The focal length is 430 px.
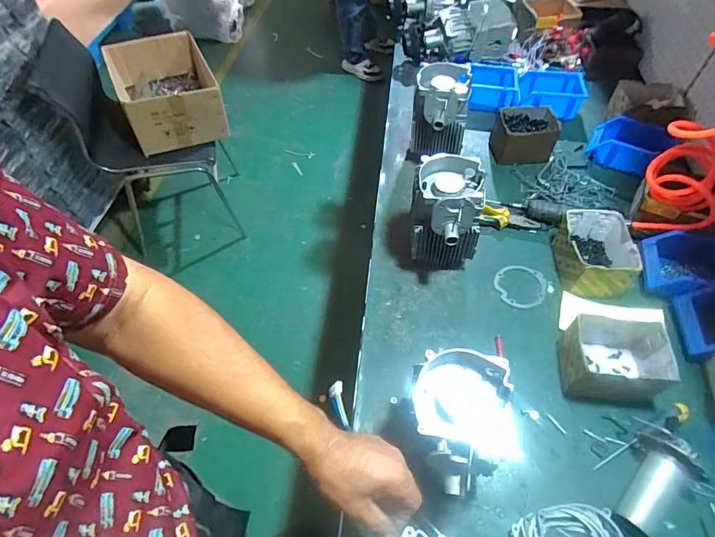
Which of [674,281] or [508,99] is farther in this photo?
[508,99]

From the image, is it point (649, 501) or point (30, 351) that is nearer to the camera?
point (30, 351)

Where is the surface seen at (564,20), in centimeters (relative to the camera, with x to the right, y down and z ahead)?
(65.3, -78.2, 130.2)

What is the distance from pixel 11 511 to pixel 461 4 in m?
1.499

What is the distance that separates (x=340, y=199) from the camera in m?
1.955

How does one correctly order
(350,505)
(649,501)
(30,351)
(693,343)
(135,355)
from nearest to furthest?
1. (30,351)
2. (135,355)
3. (350,505)
4. (649,501)
5. (693,343)

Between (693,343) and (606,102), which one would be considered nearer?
(693,343)

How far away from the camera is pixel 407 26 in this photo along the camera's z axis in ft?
4.741

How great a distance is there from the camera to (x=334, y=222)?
1872 mm

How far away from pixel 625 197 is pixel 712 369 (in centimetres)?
42.9

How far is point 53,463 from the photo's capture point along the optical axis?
0.745 feet

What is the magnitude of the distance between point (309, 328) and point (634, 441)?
116.9cm

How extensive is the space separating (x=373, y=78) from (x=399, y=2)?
1.144 m

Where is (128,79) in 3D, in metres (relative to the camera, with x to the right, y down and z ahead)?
(-0.806, -0.669, 1.546)

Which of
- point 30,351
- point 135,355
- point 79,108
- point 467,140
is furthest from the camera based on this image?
point 79,108

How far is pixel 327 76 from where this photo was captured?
96.97 inches

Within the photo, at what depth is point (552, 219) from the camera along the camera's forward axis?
920 mm

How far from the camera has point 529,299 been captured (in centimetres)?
83.0

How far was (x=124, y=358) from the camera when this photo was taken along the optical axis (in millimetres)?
399

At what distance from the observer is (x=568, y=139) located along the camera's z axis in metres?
1.107

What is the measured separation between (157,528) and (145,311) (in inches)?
6.56

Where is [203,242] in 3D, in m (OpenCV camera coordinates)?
(-0.658, -0.114, 1.883)

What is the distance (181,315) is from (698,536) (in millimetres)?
755
